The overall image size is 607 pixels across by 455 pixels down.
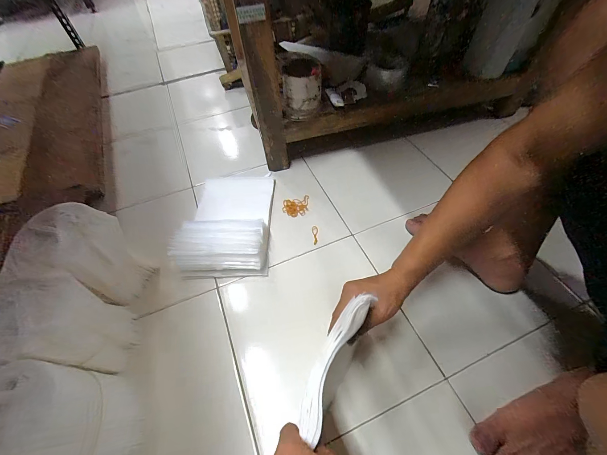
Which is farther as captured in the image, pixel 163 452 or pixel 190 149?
pixel 190 149

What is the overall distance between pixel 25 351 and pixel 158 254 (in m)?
0.268

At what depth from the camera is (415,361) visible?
17.24 inches

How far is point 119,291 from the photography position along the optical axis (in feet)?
1.585

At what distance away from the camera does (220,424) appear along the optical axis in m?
0.417

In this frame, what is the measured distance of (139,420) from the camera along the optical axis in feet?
1.294

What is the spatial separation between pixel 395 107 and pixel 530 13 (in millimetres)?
328

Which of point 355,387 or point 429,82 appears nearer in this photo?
point 355,387

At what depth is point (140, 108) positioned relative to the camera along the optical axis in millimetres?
1103

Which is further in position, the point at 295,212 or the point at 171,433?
the point at 295,212

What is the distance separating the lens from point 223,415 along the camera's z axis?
16.72 inches

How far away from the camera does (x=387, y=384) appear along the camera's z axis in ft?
1.372

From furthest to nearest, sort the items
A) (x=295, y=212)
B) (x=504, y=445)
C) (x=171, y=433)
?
(x=295, y=212) > (x=171, y=433) > (x=504, y=445)

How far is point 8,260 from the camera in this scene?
1.280 ft

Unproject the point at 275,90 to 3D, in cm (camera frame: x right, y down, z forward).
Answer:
(-5.8, -28.1, 54.5)

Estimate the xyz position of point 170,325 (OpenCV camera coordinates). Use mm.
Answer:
(-247, 183, 497)

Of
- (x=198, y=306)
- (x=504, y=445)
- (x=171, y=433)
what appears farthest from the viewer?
(x=198, y=306)

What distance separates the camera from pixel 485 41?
61.1 centimetres

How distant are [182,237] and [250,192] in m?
0.213

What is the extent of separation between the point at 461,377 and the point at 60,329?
1.880ft

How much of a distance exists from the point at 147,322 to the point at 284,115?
0.499 m

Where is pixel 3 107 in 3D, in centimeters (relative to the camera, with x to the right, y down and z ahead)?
(-107.6, -43.2, 95.6)

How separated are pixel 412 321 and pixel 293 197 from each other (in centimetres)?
36.1
